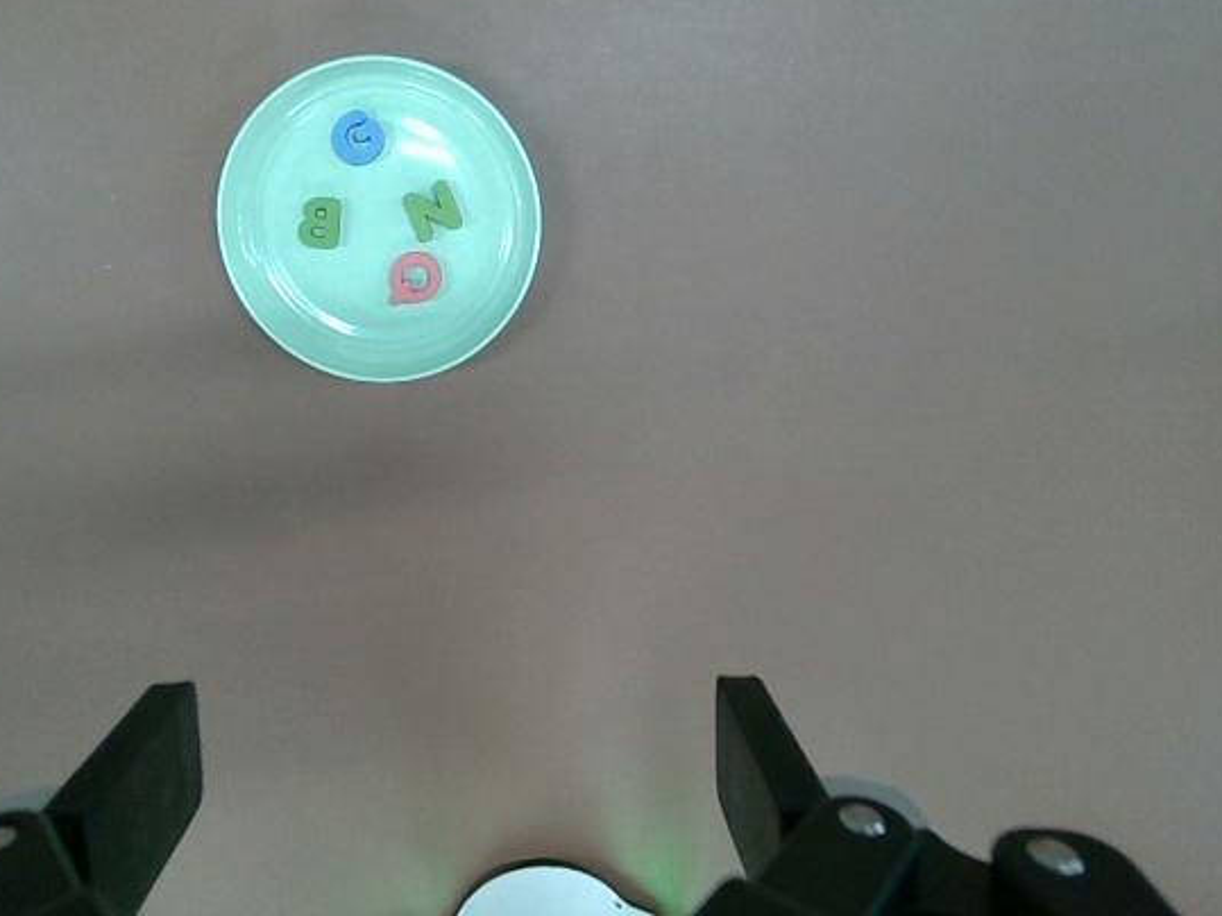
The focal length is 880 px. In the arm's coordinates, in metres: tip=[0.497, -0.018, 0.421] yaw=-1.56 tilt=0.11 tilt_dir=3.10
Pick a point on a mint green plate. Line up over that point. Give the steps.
Mint green plate: pixel (377, 191)
Going straight down, the gripper lands at: (495, 329)
Offset right in the picture ≈ -0.074 m
Offset up in the picture ≈ 0.085 m
Picture right, in the arm's axes = (cos(yaw), sin(yaw)) = (cos(-1.56), sin(-1.56)) = (0.011, -1.000)
Picture up, in the arm's axes = (-sin(yaw), cos(yaw)) = (1.000, 0.011)
Move = offset right · picture right + offset up · picture up = -0.074 · (0.011, -1.000) + 0.085 · (1.000, 0.011) = (0.084, 0.075) m
Target = tip + move = (0.497, -0.018) + (0.084, 0.075) = (0.581, 0.057) m
Length of the move = √(0.084² + 0.075²) = 0.113 m
Lined up to begin with (within 0.02 m)? 0.113 ≥ 0.02, so no
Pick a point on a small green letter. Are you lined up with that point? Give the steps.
Small green letter: pixel (427, 211)
Going straight down, the gripper lands at: (495, 329)
Offset right in the picture ≈ -0.042 m
Offset up in the picture ≈ 0.072 m
Picture right, in the arm's axes = (cos(yaw), sin(yaw)) = (cos(-1.56), sin(-1.56)) = (0.011, -1.000)
Picture up, in the arm's axes = (-sin(yaw), cos(yaw)) = (1.000, 0.011)
Move = offset right · picture right + offset up · picture up = -0.042 · (0.011, -1.000) + 0.072 · (1.000, 0.011) = (0.072, 0.043) m
Target = tip + move = (0.497, -0.018) + (0.072, 0.043) = (0.569, 0.025) m
Length of the move = √(0.072² + 0.043²) = 0.084 m
Lined up (within 0.02 m)? 0.084 ≥ 0.02, so no
